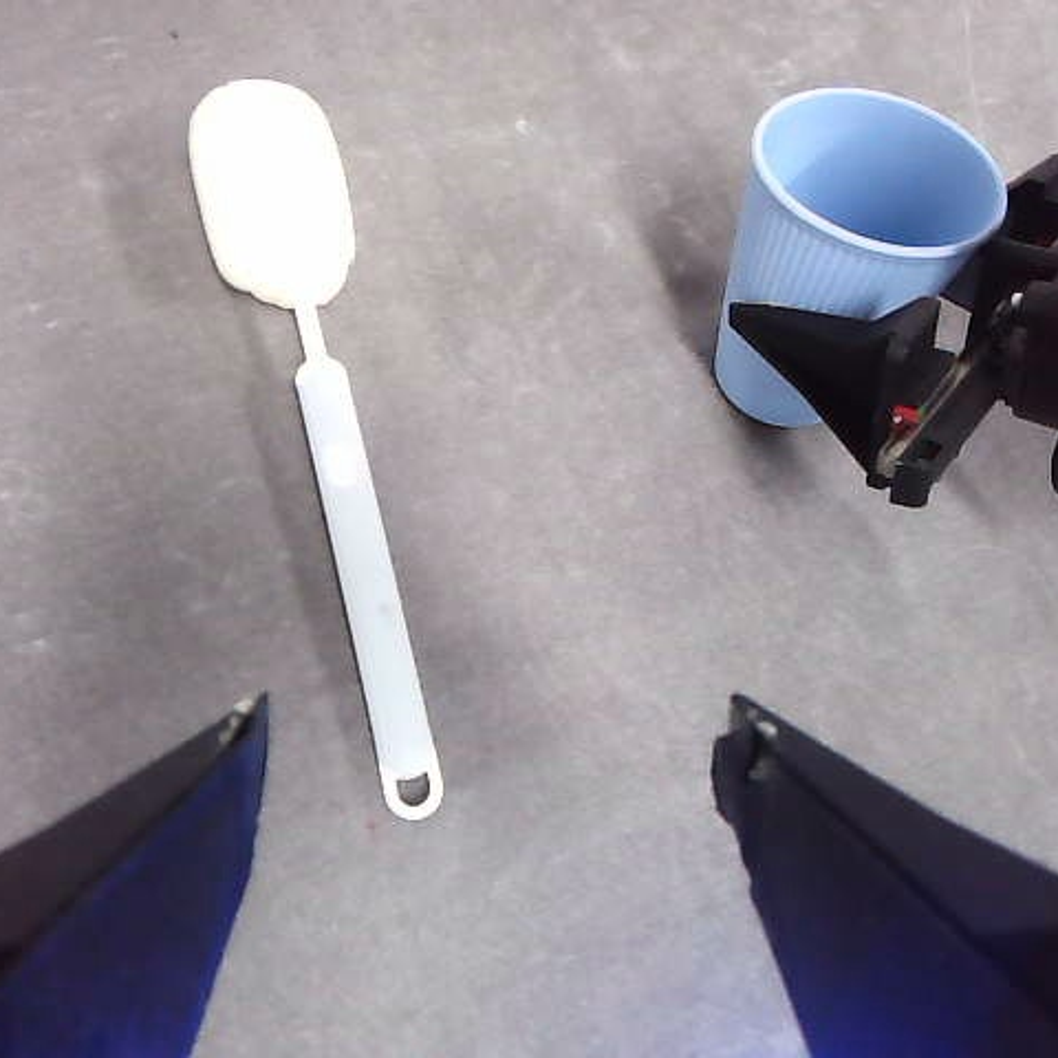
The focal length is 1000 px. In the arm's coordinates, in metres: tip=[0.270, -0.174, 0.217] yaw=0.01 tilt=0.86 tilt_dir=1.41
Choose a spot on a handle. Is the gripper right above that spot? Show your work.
Handle: pixel (408, 770)
Spot straight below the gripper: (374, 921)
Error right in the image ≈ 0.008 m
Error up in the image ≈ 0.044 m
Image right, in the arm's axes = (cos(yaw), sin(yaw)) = (cos(0.01), sin(0.01)) = (1.000, 0.010)
Image up, in the arm's axes = (-sin(yaw), cos(yaw)) = (-0.010, 1.000)
Move = error right × image right + error up × image up = 0.008 × (1.000, 0.010) + 0.044 × (-0.010, 1.000) = (0.008, 0.044) m
New position = tip + move = (0.270, -0.174) + (0.008, 0.044) = (0.278, -0.130) m
Distance to move = √(0.008² + 0.044²) = 0.045 m
Lined up (within 0.02 m)? 0.045 ≥ 0.02, so no
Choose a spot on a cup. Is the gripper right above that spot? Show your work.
Cup: pixel (873, 197)
Spot straight below the gripper: (374, 921)
Error right in the image ≈ 0.166 m
Error up in the image ≈ 0.245 m
Image right, in the arm's axes = (cos(yaw), sin(yaw)) = (cos(0.01), sin(0.01)) = (1.000, 0.010)
Image up, in the arm's axes = (-sin(yaw), cos(yaw)) = (-0.010, 1.000)
Move = error right × image right + error up × image up = 0.166 × (1.000, 0.010) + 0.245 × (-0.010, 1.000) = (0.164, 0.247) m
New position = tip + move = (0.270, -0.174) + (0.164, 0.247) = (0.434, 0.073) m
Distance to move = √(0.164² + 0.247²) = 0.296 m
Lined up (within 0.02 m)? 0.296 ≥ 0.02, so no
